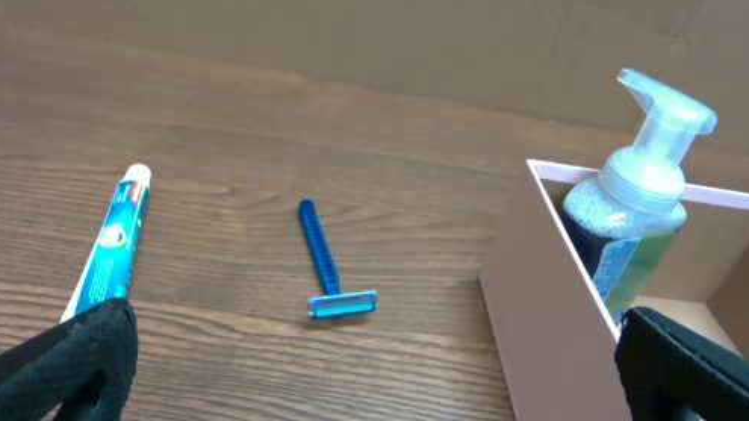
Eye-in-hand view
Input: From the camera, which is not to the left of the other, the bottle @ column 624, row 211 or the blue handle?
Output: the bottle
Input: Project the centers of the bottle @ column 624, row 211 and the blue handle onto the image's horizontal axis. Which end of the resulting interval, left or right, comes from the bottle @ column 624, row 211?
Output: right
